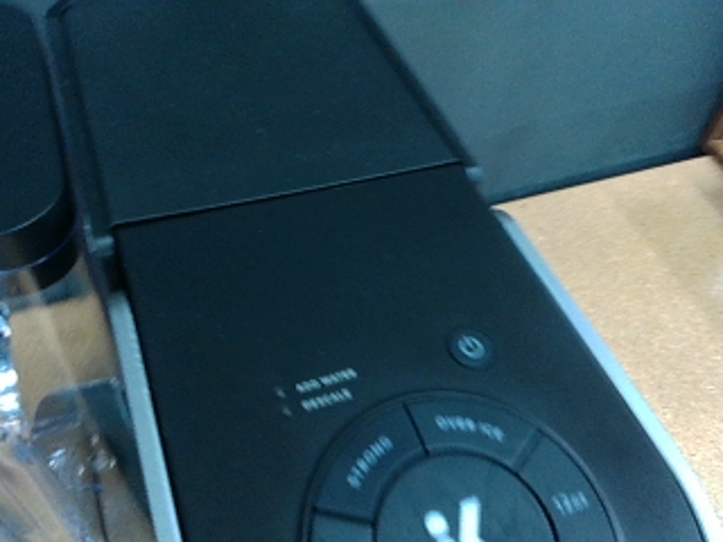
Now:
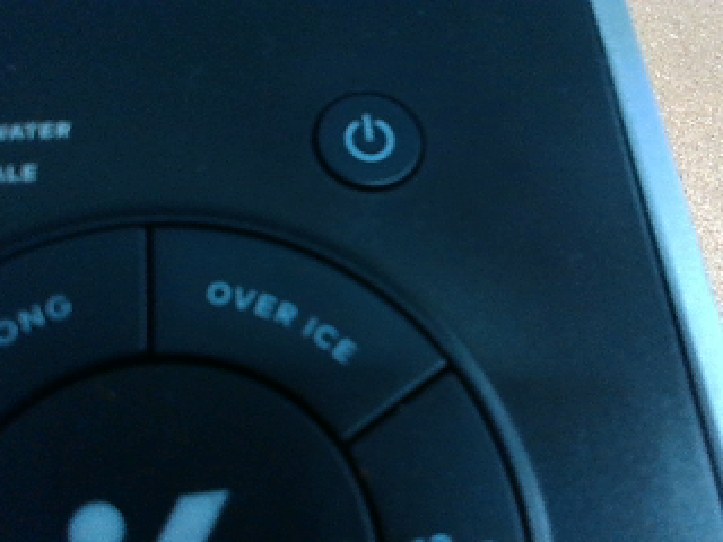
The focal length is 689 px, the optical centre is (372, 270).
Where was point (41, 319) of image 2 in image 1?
[380, 447]
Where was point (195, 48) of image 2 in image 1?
[386, 326]
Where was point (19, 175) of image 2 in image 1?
[343, 394]
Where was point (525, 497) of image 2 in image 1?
[589, 474]
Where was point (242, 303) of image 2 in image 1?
[451, 422]
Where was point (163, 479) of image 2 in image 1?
[452, 497]
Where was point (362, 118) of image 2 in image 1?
[463, 337]
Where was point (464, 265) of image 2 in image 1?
[529, 389]
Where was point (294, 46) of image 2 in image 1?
[425, 315]
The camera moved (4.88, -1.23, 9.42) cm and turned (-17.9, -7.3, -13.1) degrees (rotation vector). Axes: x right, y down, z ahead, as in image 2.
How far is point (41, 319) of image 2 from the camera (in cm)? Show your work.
Same point in image 1: (380, 447)
Lens distortion: small
Corrected for the turn = (380, 447) rotated by (17.9, 7.3, 13.1) degrees = (452, 237)
Disparity in x = 452 - 41 = 411 px
Pixels from centre = 452 - 372 = 80 px
Depth = (focal length * move right - pixels from centre * move ahead) / disparity = (689 * 4.88 - 80 * 9.42) / 411 = (3362.32 - 753.6) / 411 = 2608.72 / 411 = 6.3 cm
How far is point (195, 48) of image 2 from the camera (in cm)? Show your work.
Same point in image 1: (386, 326)
Lens distortion: small
Corrected for the turn = (386, 326) rotated by (17.9, 7.3, 13.1) degrees = (488, 121)
Disparity in x = 488 - 195 = 293 px
Pixels from centre = 488 - 372 = 116 px
Depth = (focal length * move right - pixels from centre * move ahead) / disparity = (689 * 4.88 - 116 * 9.42) / 293 = (3362.32 - 1092.72) / 293 = 2269.6 / 293 = 7.7 cm
